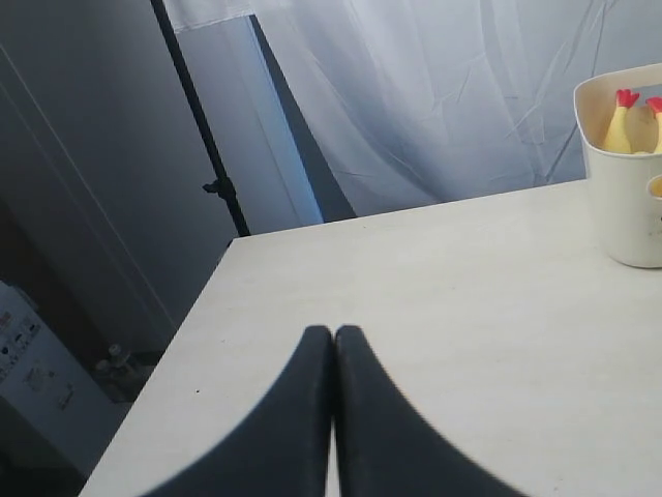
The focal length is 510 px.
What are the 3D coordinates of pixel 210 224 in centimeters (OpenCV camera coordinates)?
(-31.4, -0.1, 133.7)

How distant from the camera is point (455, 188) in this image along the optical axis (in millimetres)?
1009

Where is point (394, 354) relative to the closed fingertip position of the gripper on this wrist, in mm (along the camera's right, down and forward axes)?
(69, 111, 442)

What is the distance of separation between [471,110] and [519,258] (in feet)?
1.141

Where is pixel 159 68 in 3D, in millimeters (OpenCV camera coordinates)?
(-372, -340, 1120)

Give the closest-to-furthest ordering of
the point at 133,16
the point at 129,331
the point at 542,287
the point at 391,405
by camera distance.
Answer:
the point at 391,405 < the point at 542,287 < the point at 133,16 < the point at 129,331

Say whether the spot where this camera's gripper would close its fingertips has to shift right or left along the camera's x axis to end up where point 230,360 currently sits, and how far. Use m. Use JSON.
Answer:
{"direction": "left", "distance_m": 0.126}

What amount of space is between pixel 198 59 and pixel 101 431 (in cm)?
109.9

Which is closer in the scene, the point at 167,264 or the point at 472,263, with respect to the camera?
the point at 472,263

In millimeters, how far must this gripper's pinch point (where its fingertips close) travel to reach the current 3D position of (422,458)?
53

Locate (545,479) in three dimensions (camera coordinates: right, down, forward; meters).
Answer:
(0.169, 0.200, 0.404)

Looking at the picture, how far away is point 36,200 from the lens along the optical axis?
57.70 inches

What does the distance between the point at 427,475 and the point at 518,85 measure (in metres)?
0.865

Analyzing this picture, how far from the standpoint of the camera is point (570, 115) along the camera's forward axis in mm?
842

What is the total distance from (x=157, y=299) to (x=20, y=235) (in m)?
0.423

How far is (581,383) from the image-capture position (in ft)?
1.526

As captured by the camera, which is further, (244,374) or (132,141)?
(132,141)

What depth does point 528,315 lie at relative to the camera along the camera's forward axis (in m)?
0.553

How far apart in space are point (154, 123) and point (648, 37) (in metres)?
0.991

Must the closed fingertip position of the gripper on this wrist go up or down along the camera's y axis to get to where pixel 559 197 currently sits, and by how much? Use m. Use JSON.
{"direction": "up", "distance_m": 0.071}

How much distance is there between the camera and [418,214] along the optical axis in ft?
2.624

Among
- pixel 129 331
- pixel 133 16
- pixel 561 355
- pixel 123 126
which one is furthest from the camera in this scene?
pixel 129 331

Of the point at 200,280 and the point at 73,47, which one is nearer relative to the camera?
the point at 73,47

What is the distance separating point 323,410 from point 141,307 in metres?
1.693

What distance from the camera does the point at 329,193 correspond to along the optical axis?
3.917 ft

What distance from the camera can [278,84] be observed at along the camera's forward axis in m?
1.069

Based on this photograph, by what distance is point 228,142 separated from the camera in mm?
1203
